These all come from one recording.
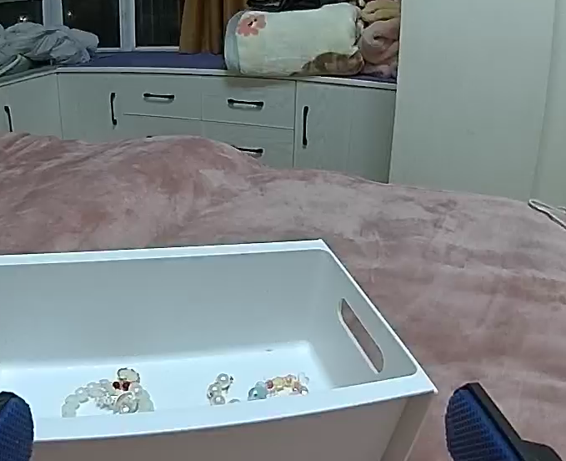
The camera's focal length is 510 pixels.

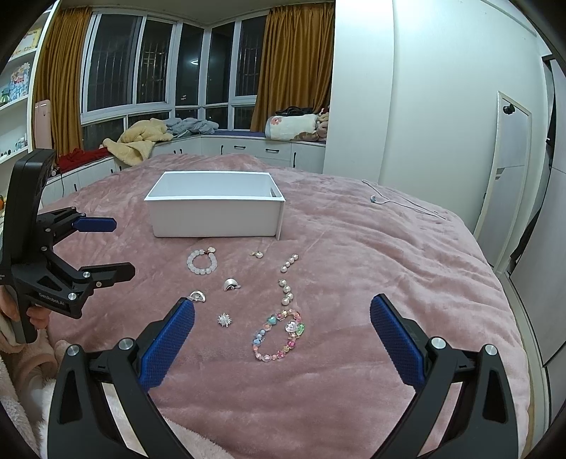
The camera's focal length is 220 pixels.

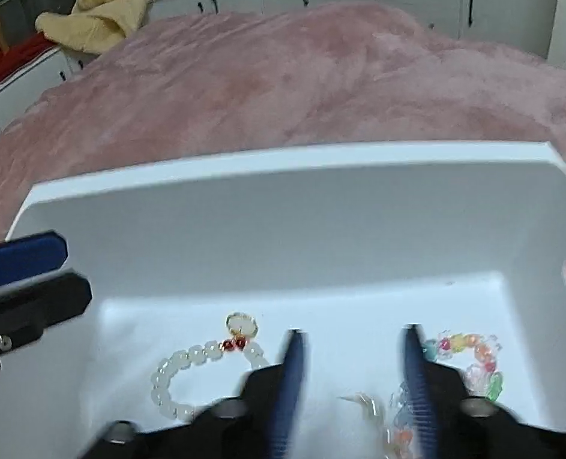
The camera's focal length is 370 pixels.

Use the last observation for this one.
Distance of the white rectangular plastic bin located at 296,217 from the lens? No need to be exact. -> 178 mm.
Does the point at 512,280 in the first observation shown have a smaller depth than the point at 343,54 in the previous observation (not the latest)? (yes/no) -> Yes.
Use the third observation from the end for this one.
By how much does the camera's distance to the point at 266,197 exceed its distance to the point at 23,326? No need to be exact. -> 363 mm.
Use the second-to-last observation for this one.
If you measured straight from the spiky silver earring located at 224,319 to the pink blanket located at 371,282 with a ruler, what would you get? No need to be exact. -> 252 mm.
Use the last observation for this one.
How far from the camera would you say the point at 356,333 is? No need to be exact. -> 205 mm.
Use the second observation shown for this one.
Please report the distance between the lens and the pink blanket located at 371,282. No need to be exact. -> 353 mm.
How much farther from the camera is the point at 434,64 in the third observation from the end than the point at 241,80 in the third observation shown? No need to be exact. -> 819 mm.
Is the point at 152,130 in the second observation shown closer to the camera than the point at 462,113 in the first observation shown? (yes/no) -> No.
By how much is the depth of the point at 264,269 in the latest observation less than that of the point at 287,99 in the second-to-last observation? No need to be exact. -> 1804 mm.
